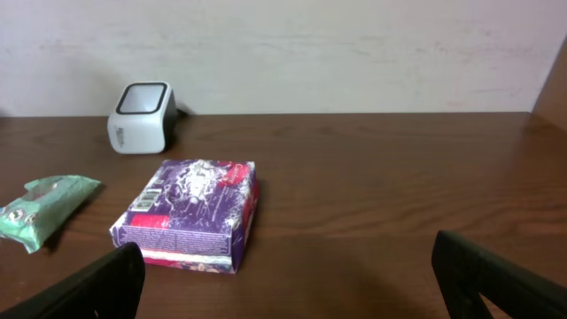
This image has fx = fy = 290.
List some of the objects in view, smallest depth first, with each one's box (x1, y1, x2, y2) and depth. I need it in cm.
1. purple box: [110, 160, 258, 273], 26.6 cm
2. green plastic packet: [0, 175, 100, 253], 28.4 cm
3. white smart speaker: [107, 82, 177, 154], 44.5 cm

